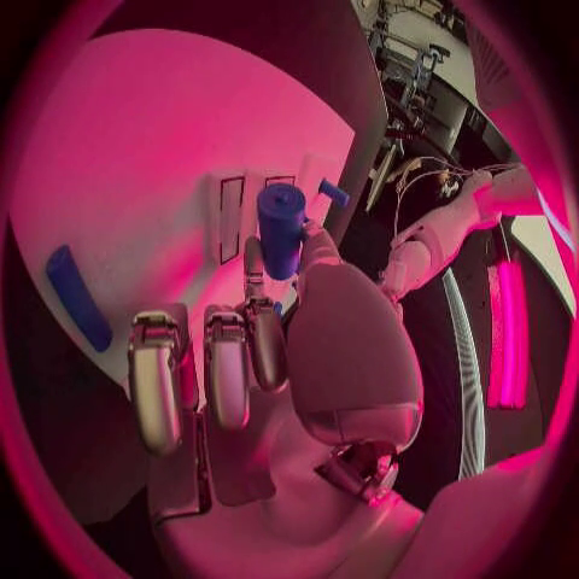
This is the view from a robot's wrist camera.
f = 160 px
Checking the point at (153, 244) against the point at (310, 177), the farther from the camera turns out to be the point at (310, 177).
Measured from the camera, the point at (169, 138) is 0.056 meters away.
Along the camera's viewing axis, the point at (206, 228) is 0.108 meters out.
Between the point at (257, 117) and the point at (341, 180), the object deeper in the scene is the point at (341, 180).
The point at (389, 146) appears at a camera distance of 1.158 meters.
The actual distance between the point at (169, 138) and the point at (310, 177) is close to 0.169 meters.
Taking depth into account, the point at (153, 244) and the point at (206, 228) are 0.040 meters apart.
